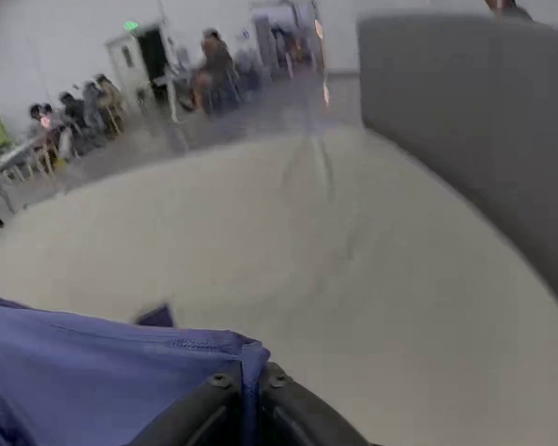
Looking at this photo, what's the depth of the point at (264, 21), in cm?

536.7

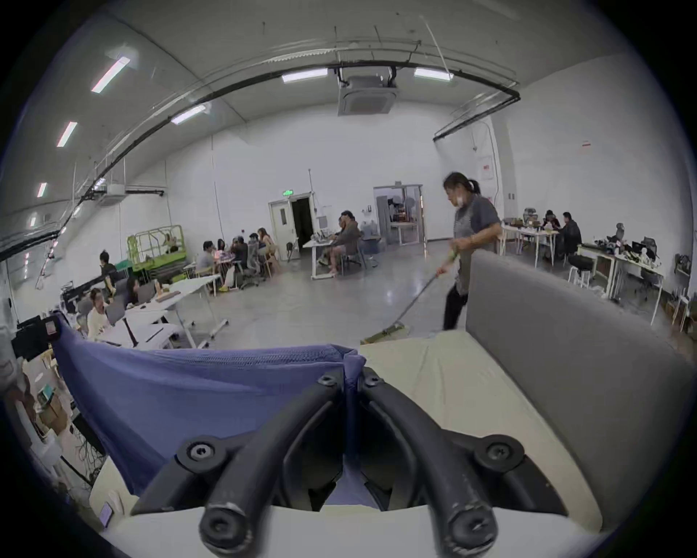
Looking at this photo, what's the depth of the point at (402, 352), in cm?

107.2

